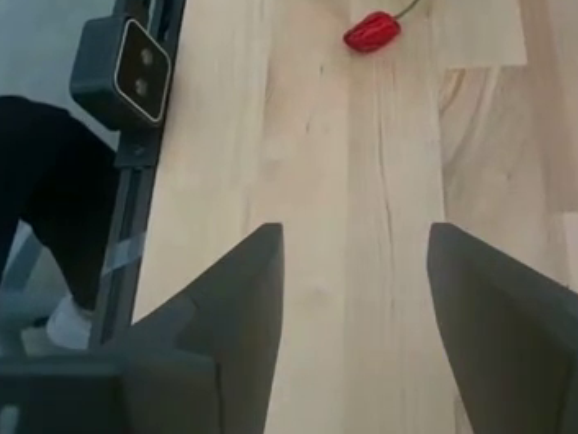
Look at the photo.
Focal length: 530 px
[request] How would the gripper need to translate, in its own coordinates, for its tips to touch the little pepper @ 377,30, in mm? Tell me briefly.
[reply] That's 23 millimeters to the right, 15 millimeters up and 193 millimeters forward.
[request] Which side of the fingers is the thin stem @ 413,4 on, and how far over, in mm? Tell me briefly.
[reply] About 45 millimeters to the right.
[request] How far ahead, along the approach direction, is the thin stem @ 413,4 from the gripper fingers, in mm? Tell me briefly.
[reply] The thin stem @ 413,4 is 210 millimeters ahead.
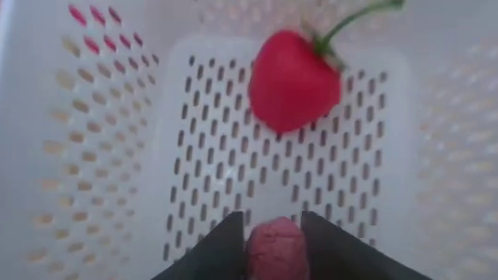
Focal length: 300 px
[request] How would the gripper need to translate, in its own coordinates, for its tips to touch the small red stemmed pepper @ 294,87, in mm? Tell me briefly.
[reply] That's 9 millimeters to the right, 43 millimeters up and 34 millimeters forward.
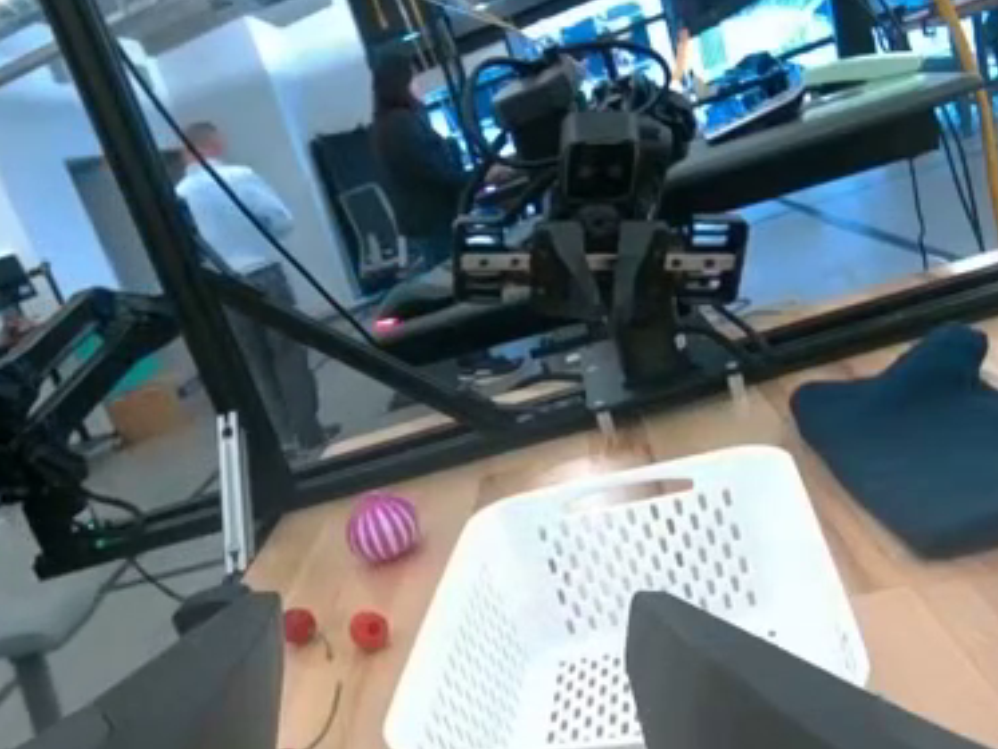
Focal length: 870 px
[request] How would the gripper need to translate, in its own coordinates, for its tips to touch the small red fruit @ 367,621, in mm? Tell me briefly.
[reply] That's 22 millimeters to the left, 212 millimeters down and 360 millimeters forward.
